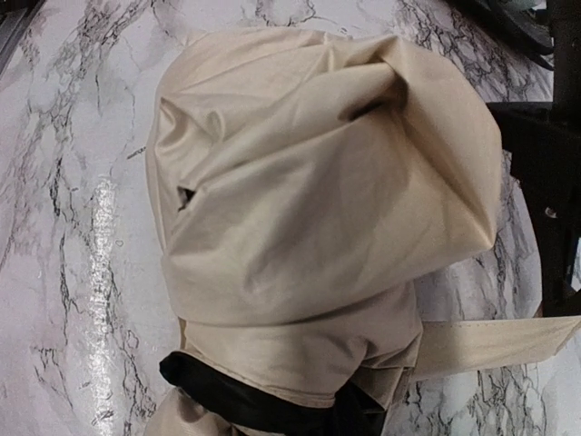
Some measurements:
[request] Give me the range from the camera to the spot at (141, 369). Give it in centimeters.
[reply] Roughly 10.6cm.
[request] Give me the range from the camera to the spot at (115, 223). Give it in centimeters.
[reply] Roughly 12.2cm.
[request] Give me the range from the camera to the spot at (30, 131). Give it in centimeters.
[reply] Roughly 12.6cm.
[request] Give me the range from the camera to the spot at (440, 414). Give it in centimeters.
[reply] Roughly 12.0cm.
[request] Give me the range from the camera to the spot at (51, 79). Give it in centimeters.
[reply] Roughly 13.8cm.
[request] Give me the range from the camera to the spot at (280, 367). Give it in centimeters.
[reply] Roughly 5.2cm.
